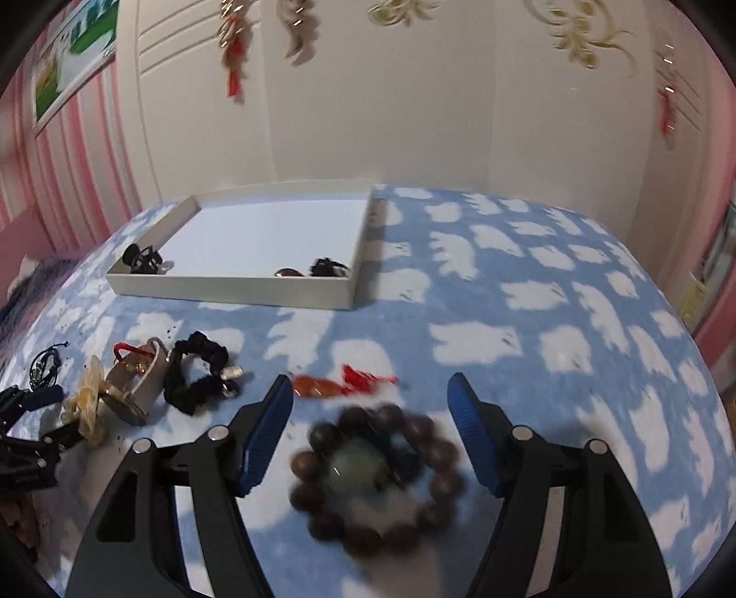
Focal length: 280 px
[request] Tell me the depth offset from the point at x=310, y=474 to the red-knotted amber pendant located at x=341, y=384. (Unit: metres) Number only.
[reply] 0.054
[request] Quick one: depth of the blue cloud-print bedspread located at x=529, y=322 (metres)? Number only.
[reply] 0.219
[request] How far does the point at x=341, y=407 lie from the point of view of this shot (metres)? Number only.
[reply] 0.170
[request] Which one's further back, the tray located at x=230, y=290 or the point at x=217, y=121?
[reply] point at x=217, y=121
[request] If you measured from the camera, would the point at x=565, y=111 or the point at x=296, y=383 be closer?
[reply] point at x=296, y=383
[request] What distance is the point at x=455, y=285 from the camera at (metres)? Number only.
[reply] 0.259
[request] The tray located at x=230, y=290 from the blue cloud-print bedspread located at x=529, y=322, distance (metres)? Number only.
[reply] 0.265
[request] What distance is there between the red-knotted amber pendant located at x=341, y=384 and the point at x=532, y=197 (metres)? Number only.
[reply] 0.520
